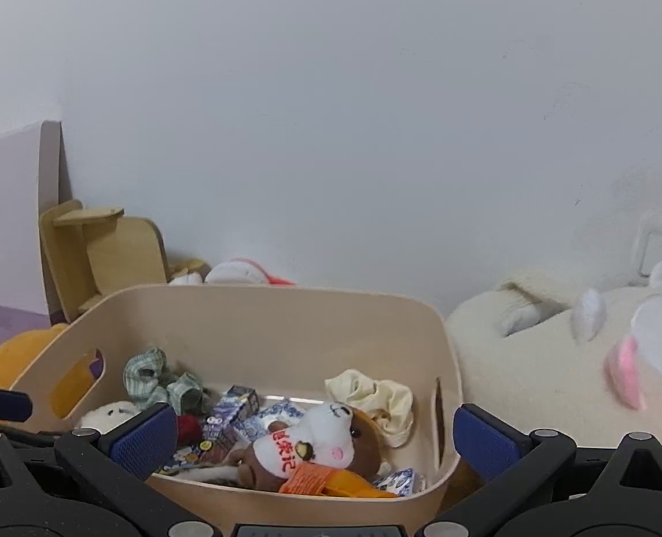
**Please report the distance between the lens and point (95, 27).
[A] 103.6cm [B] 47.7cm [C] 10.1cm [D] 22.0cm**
B

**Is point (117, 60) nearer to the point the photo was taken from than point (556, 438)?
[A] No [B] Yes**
A

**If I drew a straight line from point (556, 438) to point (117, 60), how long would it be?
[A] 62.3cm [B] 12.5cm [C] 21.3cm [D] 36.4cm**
A

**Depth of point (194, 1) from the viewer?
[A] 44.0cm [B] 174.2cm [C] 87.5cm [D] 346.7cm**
A

